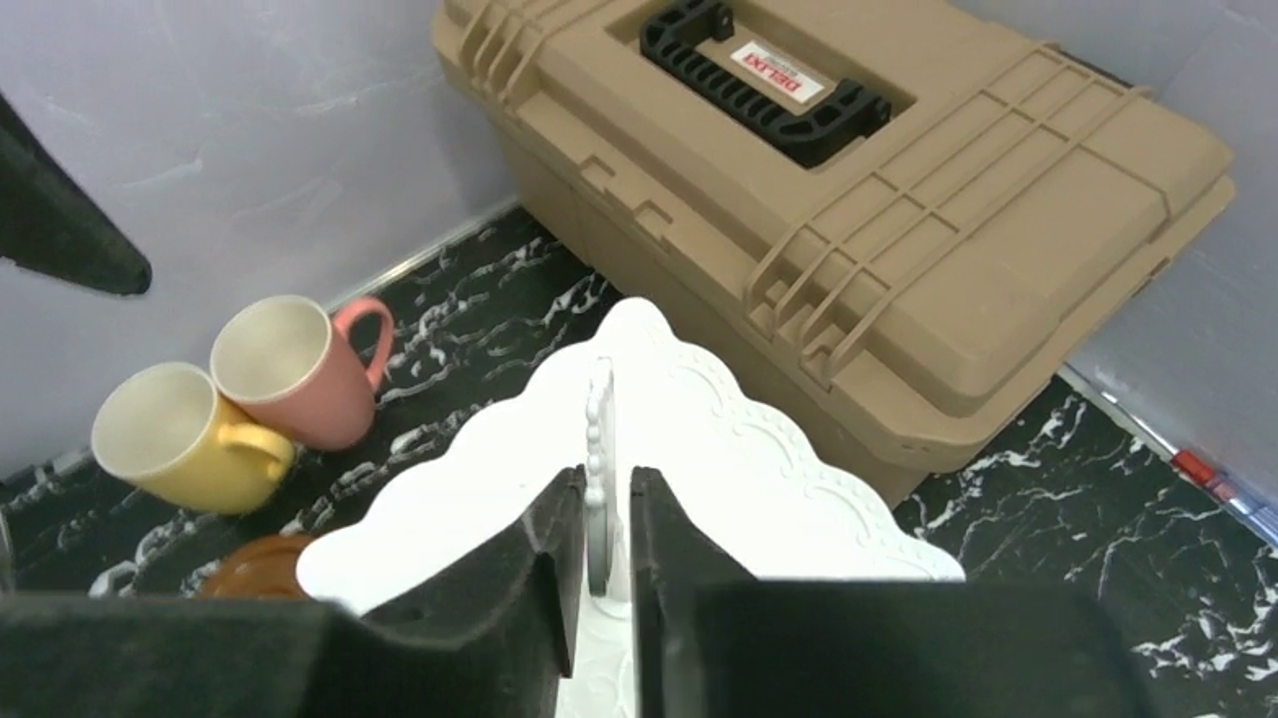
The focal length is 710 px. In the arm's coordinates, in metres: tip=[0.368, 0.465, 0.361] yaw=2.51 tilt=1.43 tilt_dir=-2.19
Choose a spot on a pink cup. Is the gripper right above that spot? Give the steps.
Pink cup: pixel (286, 367)
Spot straight below the gripper: (603, 482)
Gap right in the picture ≈ -0.263 m
Gap up in the picture ≈ 0.217 m
Picture right, in the arm's axes = (cos(yaw), sin(yaw)) = (cos(2.51), sin(2.51)) = (-0.807, 0.590)
Picture up, in the arm's axes = (-sin(yaw), cos(yaw)) = (-0.590, -0.807)
Move = gap right × picture right + gap up × picture up = -0.263 × (-0.807, 0.590) + 0.217 × (-0.590, -0.807) = (0.084, -0.330) m
Target = tip + move = (0.368, 0.465) + (0.084, -0.330) = (0.452, 0.135) m
Distance to move = √(0.084² + (-0.330)²) = 0.341 m
Lined up (within 0.02 m)? 0.341 ≥ 0.02, so no
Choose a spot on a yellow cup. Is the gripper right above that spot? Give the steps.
Yellow cup: pixel (180, 444)
Spot straight below the gripper: (603, 482)
Gap right in the picture ≈ -0.314 m
Gap up in the picture ≈ 0.155 m
Picture right, in the arm's axes = (cos(yaw), sin(yaw)) = (cos(2.51), sin(2.51)) = (-0.807, 0.590)
Picture up, in the arm's axes = (-sin(yaw), cos(yaw)) = (-0.590, -0.807)
Move = gap right × picture right + gap up × picture up = -0.314 × (-0.807, 0.590) + 0.155 × (-0.590, -0.807) = (0.162, -0.310) m
Target = tip + move = (0.368, 0.465) + (0.162, -0.310) = (0.530, 0.155) m
Distance to move = √(0.162² + (-0.310)²) = 0.350 m
Lined up (within 0.02 m)? 0.350 ≥ 0.02, so no
